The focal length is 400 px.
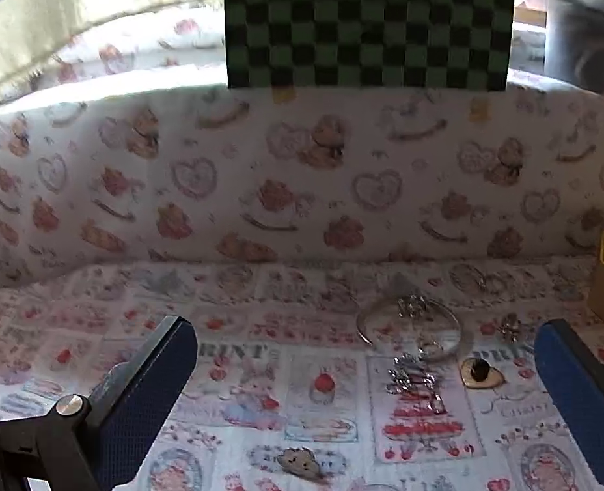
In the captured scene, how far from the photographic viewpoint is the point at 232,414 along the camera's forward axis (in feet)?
0.629

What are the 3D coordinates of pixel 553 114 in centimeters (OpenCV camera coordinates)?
(17.9, -9.2, 23.4)

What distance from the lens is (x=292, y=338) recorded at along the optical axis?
23.9cm

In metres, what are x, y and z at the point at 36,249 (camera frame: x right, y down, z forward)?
(-0.258, 0.011, 0.324)

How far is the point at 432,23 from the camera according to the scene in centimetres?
19.4

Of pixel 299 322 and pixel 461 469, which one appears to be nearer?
pixel 461 469

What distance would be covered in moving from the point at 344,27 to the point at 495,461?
243 millimetres

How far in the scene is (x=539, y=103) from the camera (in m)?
0.232

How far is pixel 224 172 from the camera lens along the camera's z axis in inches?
10.97

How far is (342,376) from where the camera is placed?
0.214 meters

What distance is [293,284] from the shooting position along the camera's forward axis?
287 millimetres

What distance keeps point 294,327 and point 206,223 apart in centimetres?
10.9

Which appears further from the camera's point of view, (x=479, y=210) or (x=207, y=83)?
(x=479, y=210)

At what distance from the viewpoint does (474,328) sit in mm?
239

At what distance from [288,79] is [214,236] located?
0.452 feet

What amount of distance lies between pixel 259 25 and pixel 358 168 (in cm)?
12.0

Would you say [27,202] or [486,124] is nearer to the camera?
[486,124]

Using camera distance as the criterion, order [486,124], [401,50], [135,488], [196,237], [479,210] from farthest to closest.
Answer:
1. [196,237]
2. [479,210]
3. [486,124]
4. [401,50]
5. [135,488]

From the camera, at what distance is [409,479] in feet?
0.509

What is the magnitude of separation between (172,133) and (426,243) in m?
0.208

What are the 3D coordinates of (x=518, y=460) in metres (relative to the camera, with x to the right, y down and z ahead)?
(0.098, 0.108, 0.152)

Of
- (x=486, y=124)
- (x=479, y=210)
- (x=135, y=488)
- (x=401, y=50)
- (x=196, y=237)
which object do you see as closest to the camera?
(x=135, y=488)

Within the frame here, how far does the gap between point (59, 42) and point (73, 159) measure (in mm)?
113
